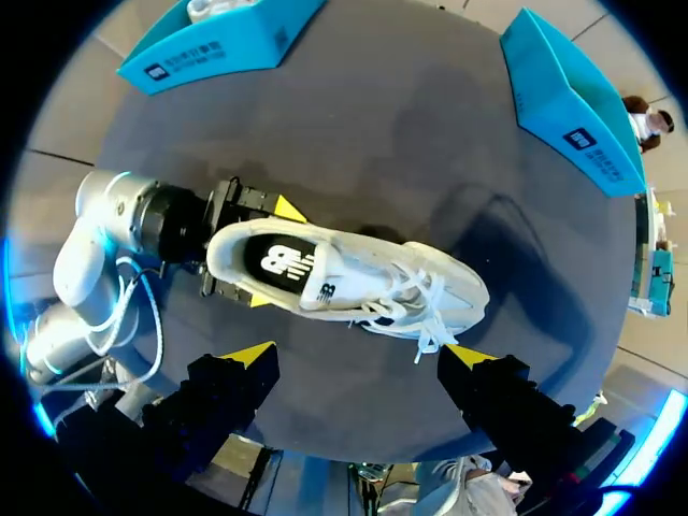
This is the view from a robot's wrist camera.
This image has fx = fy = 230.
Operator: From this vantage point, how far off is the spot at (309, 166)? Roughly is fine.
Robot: 10 in
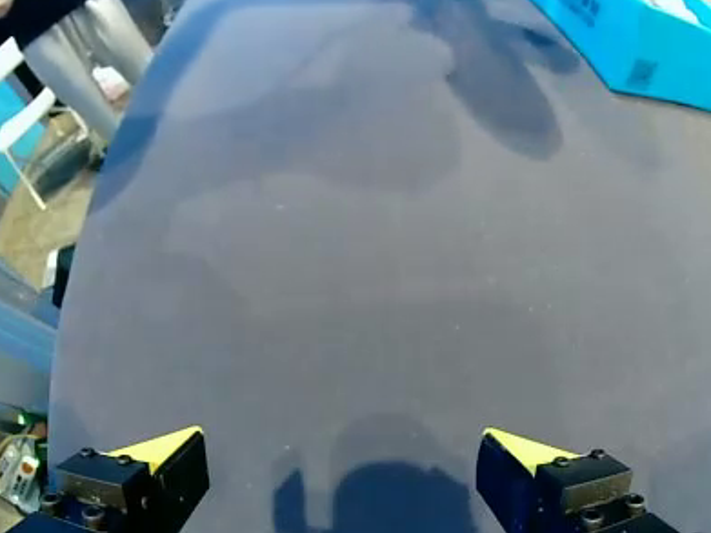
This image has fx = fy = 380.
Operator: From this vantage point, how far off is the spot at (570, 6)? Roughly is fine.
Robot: 16 in
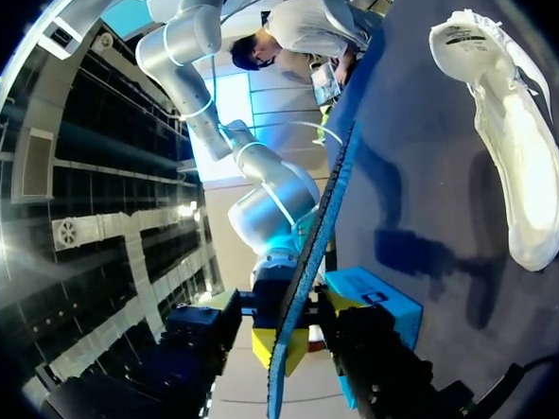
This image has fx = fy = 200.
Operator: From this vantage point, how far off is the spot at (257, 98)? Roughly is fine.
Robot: 68 in
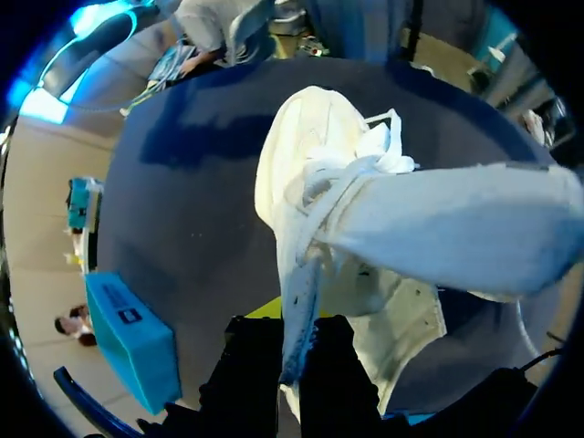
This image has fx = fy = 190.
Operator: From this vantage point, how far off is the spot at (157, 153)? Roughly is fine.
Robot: 16 in
